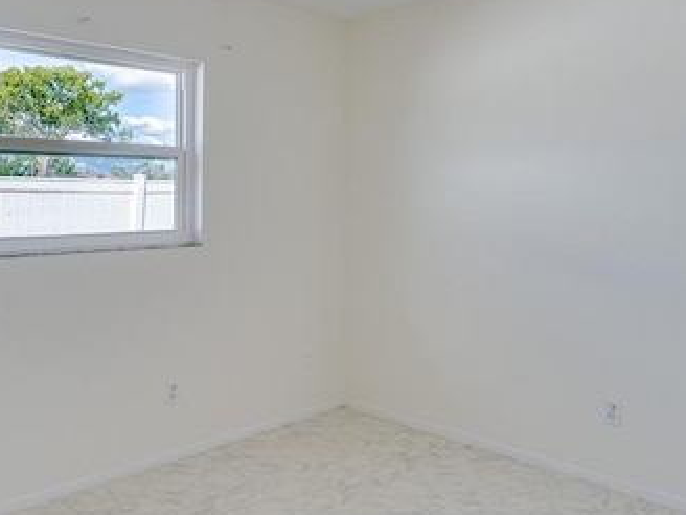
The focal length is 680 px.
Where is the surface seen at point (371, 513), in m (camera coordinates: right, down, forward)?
(0.11, 1.08, 2.97)

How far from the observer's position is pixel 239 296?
12.4 ft

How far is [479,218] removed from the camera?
370cm

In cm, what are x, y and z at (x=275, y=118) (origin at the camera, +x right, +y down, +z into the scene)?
(-40, -81, 388)

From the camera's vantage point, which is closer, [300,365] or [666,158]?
[666,158]

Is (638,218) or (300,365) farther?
(300,365)

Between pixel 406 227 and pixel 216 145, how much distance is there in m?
1.22

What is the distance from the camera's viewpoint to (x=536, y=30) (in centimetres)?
340

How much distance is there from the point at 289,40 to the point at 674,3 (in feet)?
6.57

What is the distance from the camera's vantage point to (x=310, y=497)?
3.11 m

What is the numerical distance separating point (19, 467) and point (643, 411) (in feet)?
9.06

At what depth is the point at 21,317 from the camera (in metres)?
2.89

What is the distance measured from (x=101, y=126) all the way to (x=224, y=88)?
72cm

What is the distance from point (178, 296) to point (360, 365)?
1.40 metres

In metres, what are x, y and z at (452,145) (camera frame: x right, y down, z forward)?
(0.61, -0.63, 3.78)

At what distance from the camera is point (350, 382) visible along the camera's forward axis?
4445mm

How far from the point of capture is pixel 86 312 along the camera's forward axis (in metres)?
3.11

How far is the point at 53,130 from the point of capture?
303 centimetres

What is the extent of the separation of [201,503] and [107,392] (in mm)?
685

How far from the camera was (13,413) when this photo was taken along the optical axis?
114 inches
